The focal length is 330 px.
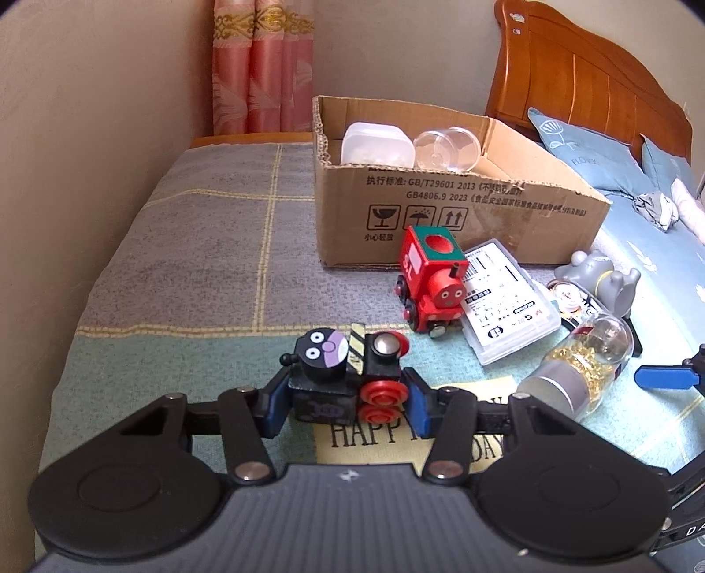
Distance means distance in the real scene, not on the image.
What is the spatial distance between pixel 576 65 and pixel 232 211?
1.492m

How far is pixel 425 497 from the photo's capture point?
0.172ft

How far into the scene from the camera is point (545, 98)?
93.6cm

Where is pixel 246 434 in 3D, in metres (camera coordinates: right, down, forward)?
(-0.025, 0.034, 0.074)

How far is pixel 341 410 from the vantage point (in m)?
0.124

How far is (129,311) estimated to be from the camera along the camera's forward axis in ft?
0.590

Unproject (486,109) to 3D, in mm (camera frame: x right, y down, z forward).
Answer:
(545, -737, 1063)

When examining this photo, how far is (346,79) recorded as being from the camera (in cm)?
102.1

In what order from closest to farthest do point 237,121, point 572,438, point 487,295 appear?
point 572,438 < point 487,295 < point 237,121

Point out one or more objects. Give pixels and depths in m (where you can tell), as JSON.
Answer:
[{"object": "black toy train", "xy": [348, 379], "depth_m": 0.120}, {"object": "wooden headboard", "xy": [573, 79], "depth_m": 0.890}, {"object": "white container", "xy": [377, 146], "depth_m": 0.263}, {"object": "cardboard box", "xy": [463, 216], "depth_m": 0.207}, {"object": "red toy train", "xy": [430, 282], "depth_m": 0.176}, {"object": "clear cup", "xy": [447, 148]}]

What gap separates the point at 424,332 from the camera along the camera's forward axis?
19.7 centimetres

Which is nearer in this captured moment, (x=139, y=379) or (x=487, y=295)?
(x=139, y=379)

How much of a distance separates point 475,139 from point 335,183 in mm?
232

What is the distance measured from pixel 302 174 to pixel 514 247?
22.2 cm

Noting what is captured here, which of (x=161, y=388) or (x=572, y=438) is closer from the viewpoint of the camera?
(x=572, y=438)

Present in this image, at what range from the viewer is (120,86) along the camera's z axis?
0.705 feet

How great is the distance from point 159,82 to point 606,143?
1.546 meters

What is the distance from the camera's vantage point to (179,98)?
37.6 centimetres
